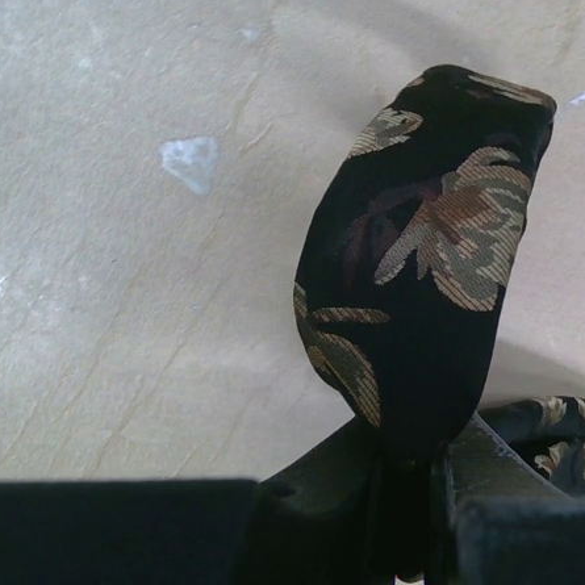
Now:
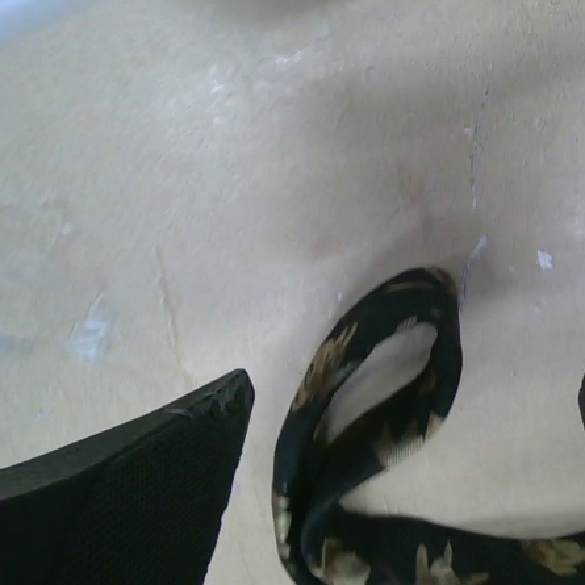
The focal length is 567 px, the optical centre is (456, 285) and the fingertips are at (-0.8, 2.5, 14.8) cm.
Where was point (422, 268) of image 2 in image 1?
[538, 84]
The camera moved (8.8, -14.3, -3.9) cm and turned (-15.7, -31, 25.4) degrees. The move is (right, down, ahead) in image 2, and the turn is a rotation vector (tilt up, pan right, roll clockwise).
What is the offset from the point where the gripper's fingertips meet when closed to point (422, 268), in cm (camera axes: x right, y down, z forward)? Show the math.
Same point in image 1: (538, 84)
Lens distortion: small
Corrected for the turn = (538, 84) rotated by (15.7, 31, -25.4) degrees = (762, -300)
Disparity in y = -300 - 268 = -568 px
Pixels from centre = -300 - 285 = -585 px
Depth = (focal length * move down - pixels from centre * move ahead) / disparity = (567 * (-14.3) - (-585) * (-3.9)) / (-568) = (-8108.1 - 2281.5) / (-568) = -10389.6 / (-568) = 18.3 cm
Right of the camera = (x - centre x) * depth / focal length = (422 - 456) * 18.3 / 567 = -1.1 cm
Down from the camera = (y - centre y) * depth / focal length = (268 - 285) * 18.3 / 567 = -0.5 cm
Offset = (right, down, depth) - fingertips = (-1.1, -0.5, 18.3) - (-0.8, 2.5, 14.8) = (-0.3, -3.0, 3.5) cm
Is that point where the fingertips would close? no
